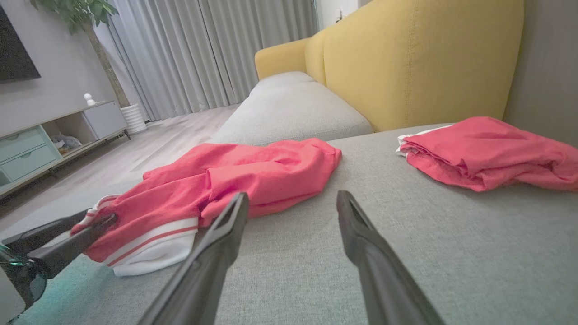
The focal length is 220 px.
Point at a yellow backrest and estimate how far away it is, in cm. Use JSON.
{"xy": [416, 58], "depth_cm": 52.5}
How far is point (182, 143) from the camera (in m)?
2.178
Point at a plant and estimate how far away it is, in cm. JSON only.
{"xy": [79, 11], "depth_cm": 234.5}
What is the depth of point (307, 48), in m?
2.322
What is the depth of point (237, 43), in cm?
328.6
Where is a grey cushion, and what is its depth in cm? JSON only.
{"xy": [484, 245], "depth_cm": 19.6}
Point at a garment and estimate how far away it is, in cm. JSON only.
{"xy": [173, 203], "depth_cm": 24.7}
